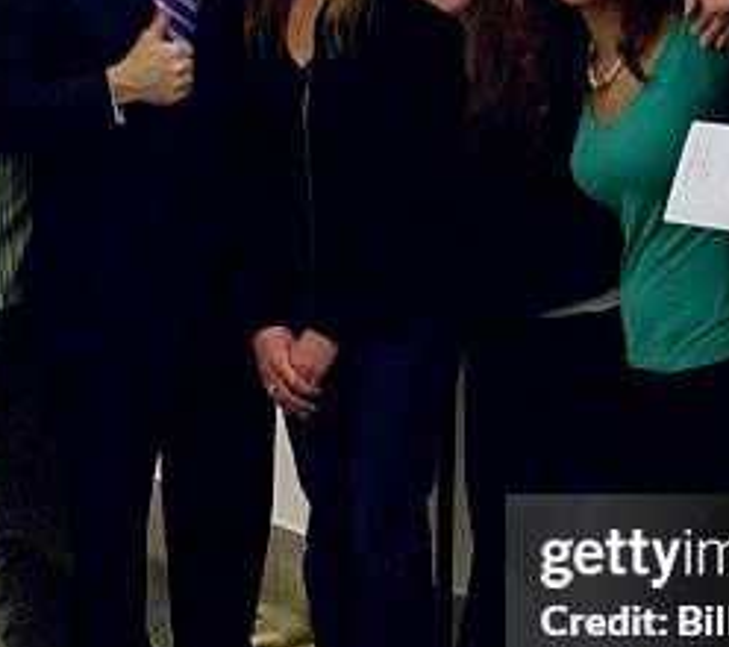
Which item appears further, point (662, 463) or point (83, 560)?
point (83, 560)

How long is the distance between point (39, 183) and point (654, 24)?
0.93m

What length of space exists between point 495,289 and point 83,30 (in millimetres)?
678

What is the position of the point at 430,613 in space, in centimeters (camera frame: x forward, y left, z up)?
(267, -9, -42)

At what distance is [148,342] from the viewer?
2.69m

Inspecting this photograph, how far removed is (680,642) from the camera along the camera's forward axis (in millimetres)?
2422

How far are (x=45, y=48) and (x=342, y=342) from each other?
0.58 metres

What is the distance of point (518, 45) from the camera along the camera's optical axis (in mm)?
2415

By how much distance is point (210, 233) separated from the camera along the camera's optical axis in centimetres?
271

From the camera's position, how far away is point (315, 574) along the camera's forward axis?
2.73 meters

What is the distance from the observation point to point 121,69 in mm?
2554

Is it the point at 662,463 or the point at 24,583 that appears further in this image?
the point at 24,583

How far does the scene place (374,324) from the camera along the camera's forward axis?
2.57m

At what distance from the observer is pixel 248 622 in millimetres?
3006

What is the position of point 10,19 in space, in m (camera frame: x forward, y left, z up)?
(2.57, 0.49, 0.42)

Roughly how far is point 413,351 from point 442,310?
0.07 metres

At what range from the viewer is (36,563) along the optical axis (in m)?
3.11

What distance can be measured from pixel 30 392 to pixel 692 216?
4.18 ft

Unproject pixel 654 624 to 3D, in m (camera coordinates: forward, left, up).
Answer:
(2.46, -0.38, -0.40)

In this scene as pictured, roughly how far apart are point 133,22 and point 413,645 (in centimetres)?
97
